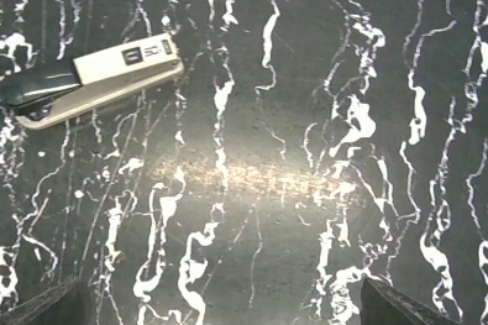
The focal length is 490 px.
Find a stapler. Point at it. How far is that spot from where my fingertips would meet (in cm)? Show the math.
Where the fingertips would meet: at (223, 291), depth ~ 14.9 cm
Stapler: at (50, 93), depth ~ 37.5 cm
Forward = object depth - fingertip depth = 37.5 - 14.9 = 22.6 cm
Right of the fingertips ~ -13.7 cm
Down from the fingertips ~ -12.4 cm
Straight-line distance = sqrt(forward**2 + right**2 + down**2) = sqrt(22.6**2 + (-13.7)**2 + (-12.4)**2) = 29.2 cm
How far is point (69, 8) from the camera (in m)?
0.430
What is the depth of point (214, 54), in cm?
43.4
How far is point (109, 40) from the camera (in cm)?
43.2
